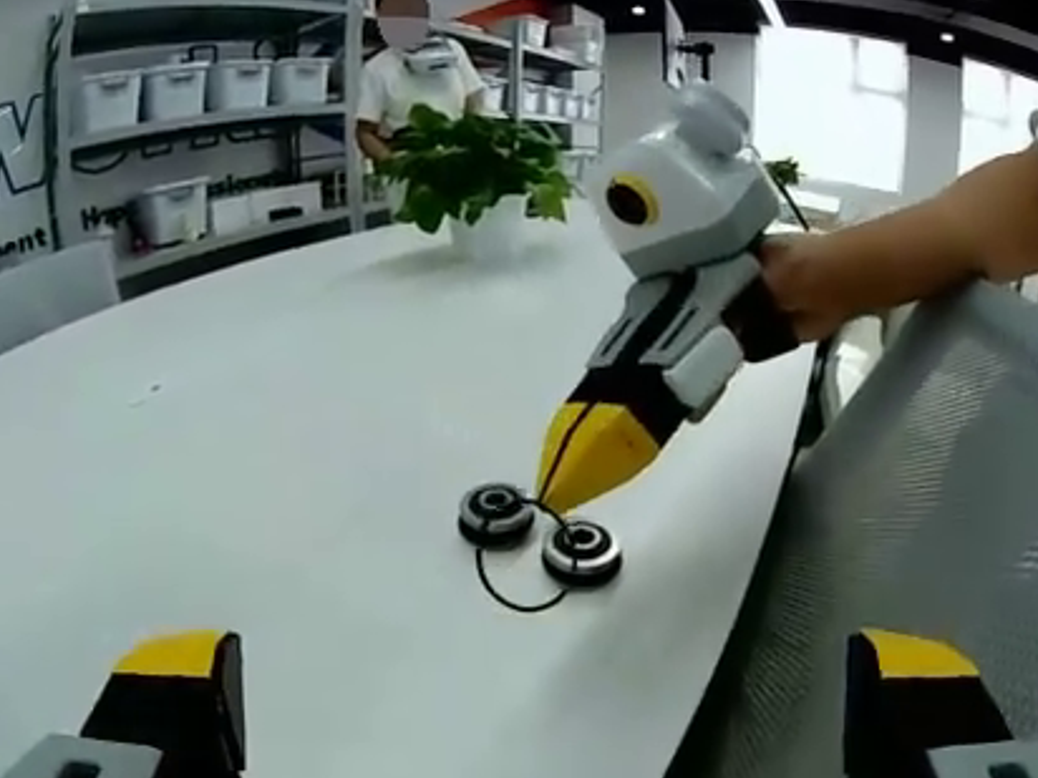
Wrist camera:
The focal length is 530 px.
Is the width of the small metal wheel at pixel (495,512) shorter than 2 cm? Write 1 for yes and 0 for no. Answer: 0
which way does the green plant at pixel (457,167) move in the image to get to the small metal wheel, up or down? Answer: Down
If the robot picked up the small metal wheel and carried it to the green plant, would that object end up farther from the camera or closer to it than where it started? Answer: Farther
